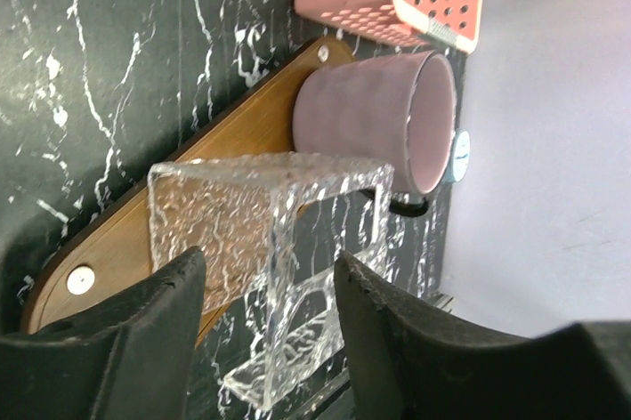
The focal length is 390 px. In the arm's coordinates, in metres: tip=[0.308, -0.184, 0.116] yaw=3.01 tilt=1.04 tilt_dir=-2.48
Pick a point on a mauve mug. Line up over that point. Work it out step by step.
Mauve mug: at (374, 106)
Where the gripper would land: (268, 255)
Offset right in the image ≈ 0.105 m
Offset up in the image ≈ 0.060 m
Image right, in the arm's axes = (cos(yaw), sin(yaw)) = (cos(3.01), sin(3.01)) = (-0.991, 0.131)
Image up, in the arm's axes = (-sin(yaw), cos(yaw)) = (-0.131, -0.991)
Move = offset right × image right + offset up × image up = 0.105 × (-0.991, 0.131) + 0.060 × (-0.131, -0.991) = (-0.112, -0.046) m
Target = tip + move = (0.308, -0.184) + (-0.112, -0.046) = (0.196, -0.230) m
Length of the move = √((-0.112)² + (-0.046)²) = 0.121 m
Lined up before moving (within 0.02 m)? 0.121 ≥ 0.02, so no
